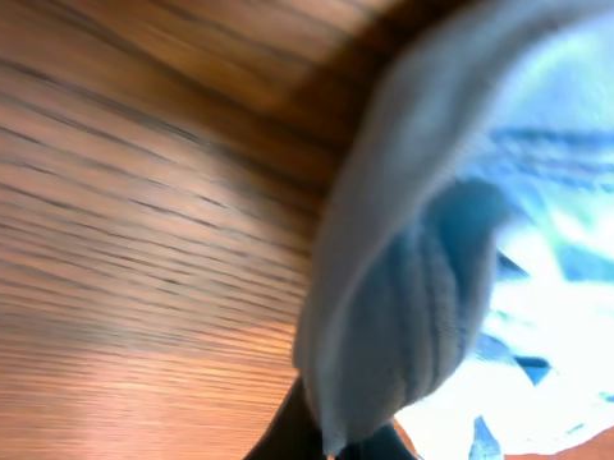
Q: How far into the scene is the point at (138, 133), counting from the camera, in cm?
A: Approximately 7.2 centimetres.
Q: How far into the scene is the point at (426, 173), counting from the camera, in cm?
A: Approximately 7.4 centimetres.
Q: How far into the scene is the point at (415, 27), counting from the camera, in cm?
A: Approximately 6.5 centimetres.
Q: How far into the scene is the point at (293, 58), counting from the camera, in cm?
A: Approximately 6.6 centimetres.
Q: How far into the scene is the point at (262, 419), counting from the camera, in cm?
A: Approximately 15.2 centimetres.
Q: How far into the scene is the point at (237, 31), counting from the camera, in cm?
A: Approximately 6.3 centimetres.
